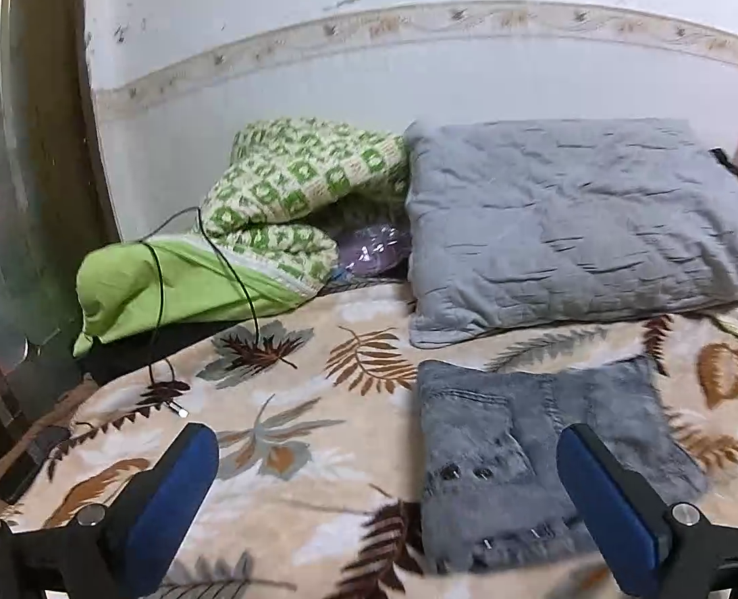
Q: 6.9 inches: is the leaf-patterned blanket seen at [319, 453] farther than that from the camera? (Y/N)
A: Y
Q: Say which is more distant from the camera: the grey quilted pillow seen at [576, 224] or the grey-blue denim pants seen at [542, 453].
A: grey quilted pillow
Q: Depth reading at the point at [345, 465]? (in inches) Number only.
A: 14.4
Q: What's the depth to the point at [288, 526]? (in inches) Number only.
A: 11.7
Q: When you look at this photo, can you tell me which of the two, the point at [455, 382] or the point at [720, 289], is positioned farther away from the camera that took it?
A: point at [720, 289]
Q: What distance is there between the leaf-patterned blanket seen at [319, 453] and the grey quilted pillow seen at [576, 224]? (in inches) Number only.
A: 17.5
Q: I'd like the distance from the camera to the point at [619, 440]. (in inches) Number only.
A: 11.0
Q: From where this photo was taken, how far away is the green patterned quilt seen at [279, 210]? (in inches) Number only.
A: 25.2
